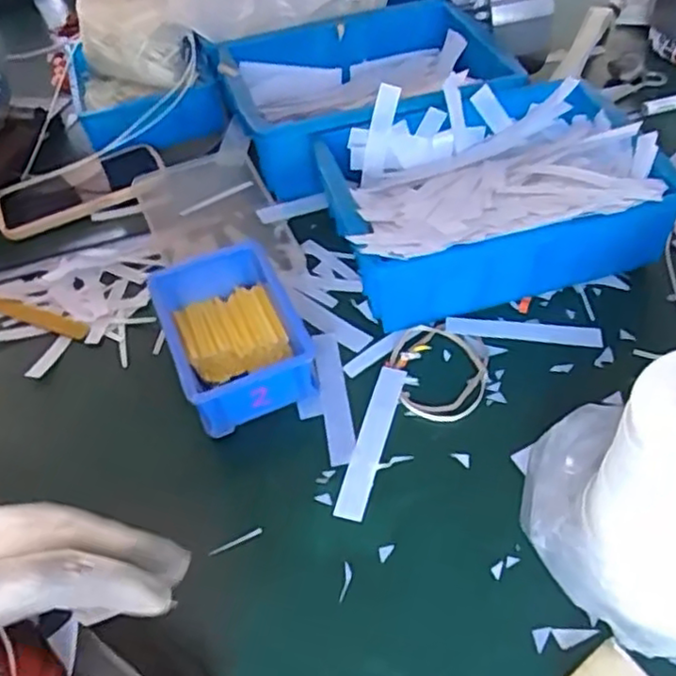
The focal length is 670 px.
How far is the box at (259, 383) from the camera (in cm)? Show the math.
Endpoints: (197, 257), (268, 414)
Real size ≈ 13.8 cm
Apparent size = sqrt((268 - 197)^2 + (414 - 257)^2) = 172 px
Depth = focal length * real size / apparent size = 670 * 13.8 / 172 = 53.8 cm
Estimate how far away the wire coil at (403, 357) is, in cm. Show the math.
Endpoints: (384, 367), (487, 367)
Real size ≈ 8.1 cm
Apparent size = 487 - 384 = 103 px
Depth = focal length * real size / apparent size = 670 * 8.1 / 103 = 52.7 cm
